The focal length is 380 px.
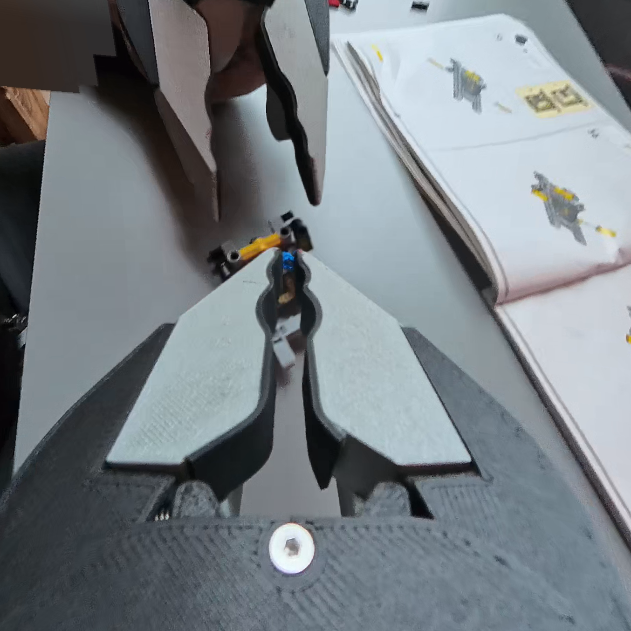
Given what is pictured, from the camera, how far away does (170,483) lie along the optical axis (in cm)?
6.2

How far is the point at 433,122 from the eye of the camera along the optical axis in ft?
0.944

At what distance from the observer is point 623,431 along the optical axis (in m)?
0.228

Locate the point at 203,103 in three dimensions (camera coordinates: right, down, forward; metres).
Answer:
(-0.053, -0.099, 0.164)

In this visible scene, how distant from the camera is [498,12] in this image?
0.366m

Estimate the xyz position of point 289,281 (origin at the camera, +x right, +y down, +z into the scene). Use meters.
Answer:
(-0.010, -0.012, 0.127)

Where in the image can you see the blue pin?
(287, 260)

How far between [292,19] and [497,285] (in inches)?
7.29

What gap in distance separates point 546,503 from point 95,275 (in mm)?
225

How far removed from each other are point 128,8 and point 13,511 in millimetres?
191

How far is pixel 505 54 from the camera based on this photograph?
0.341 m

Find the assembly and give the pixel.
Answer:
(259, 244)

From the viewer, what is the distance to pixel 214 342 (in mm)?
89

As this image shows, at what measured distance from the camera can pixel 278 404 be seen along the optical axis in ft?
0.663

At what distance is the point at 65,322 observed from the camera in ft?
0.642

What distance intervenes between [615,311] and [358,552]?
0.278m
